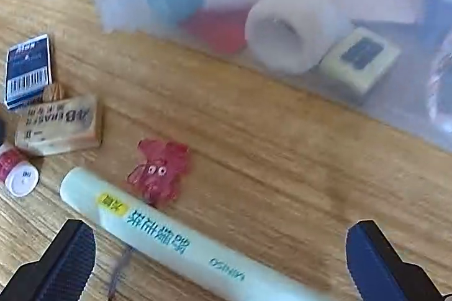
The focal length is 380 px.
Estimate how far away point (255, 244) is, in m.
0.134
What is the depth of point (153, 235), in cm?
12.1
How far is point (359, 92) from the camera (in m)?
0.159
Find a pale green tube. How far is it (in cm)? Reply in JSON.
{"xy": [268, 295], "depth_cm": 10.8}
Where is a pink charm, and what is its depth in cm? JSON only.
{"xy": [168, 160], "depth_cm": 15.8}
